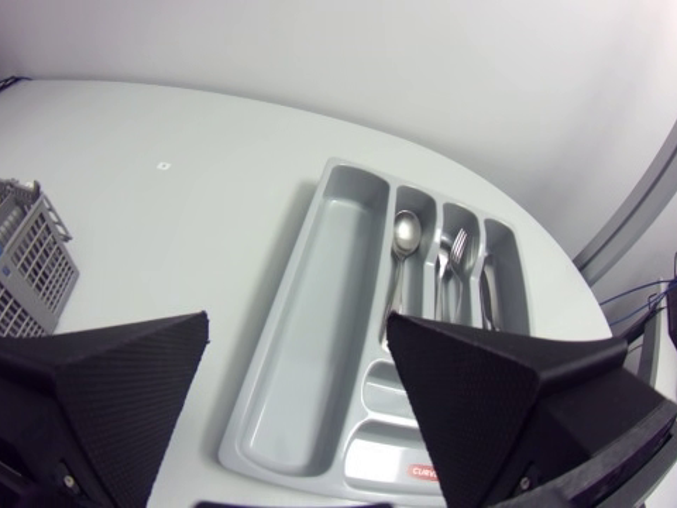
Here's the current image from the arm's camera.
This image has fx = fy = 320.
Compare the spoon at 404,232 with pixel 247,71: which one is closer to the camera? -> spoon at 404,232
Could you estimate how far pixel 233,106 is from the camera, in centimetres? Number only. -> 53.8
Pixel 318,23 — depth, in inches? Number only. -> 18.2
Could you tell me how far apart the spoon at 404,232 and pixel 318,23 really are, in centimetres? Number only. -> 40.2
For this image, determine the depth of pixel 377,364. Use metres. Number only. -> 0.256
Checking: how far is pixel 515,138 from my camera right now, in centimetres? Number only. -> 58.2
